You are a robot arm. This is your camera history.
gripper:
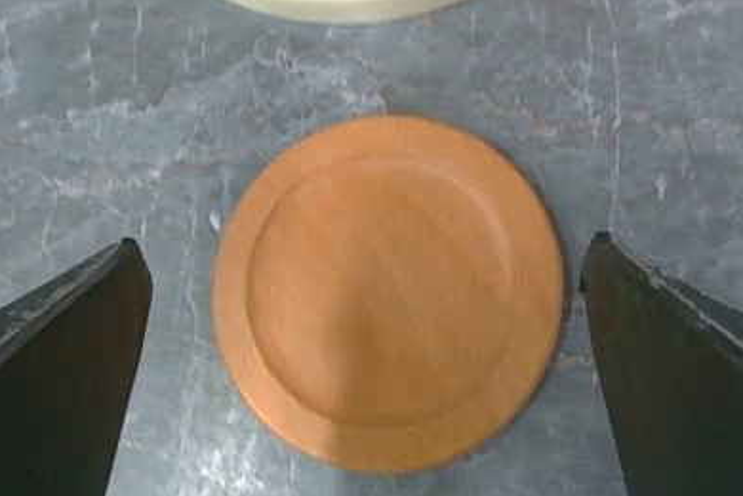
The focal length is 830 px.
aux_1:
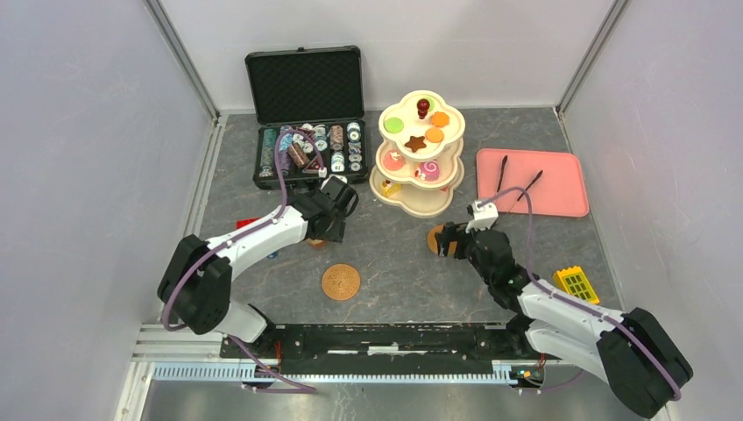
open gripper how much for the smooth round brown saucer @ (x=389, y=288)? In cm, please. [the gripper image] 8.9 cm.
